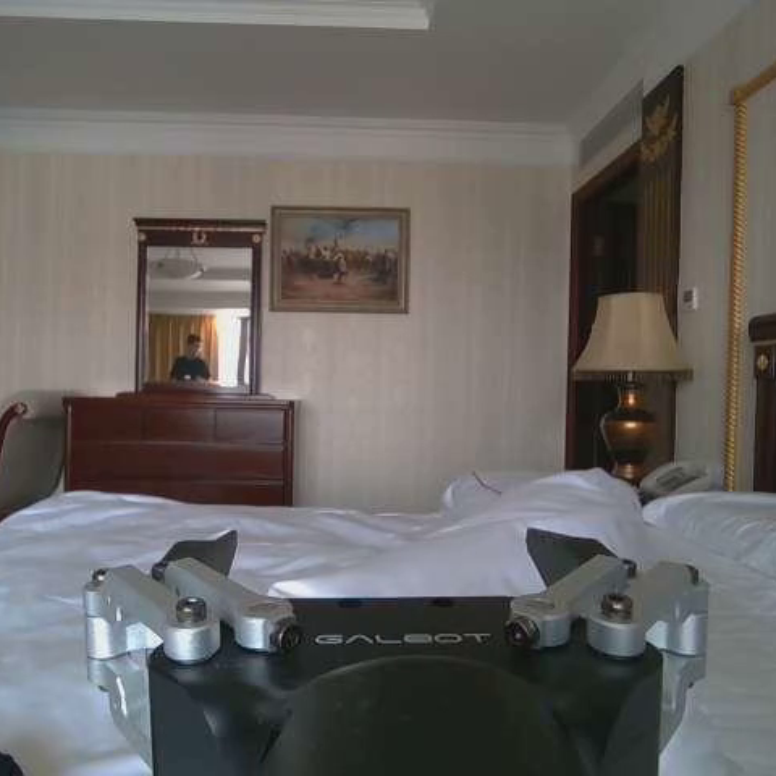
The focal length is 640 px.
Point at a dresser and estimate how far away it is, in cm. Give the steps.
Position in the image: (186, 445)
Endpoints: (66, 440), (291, 451)
Span in pixels = sqrt((291 - 66)^2 + (451 - 440)^2) = 225 px
Actual span: about 113.0 cm
Distance = focal length * actual span / span in pixels = 640 * 113.0 / 225 = 321.4 cm
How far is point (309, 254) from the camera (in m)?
3.687
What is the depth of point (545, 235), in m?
3.728
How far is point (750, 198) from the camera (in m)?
2.098
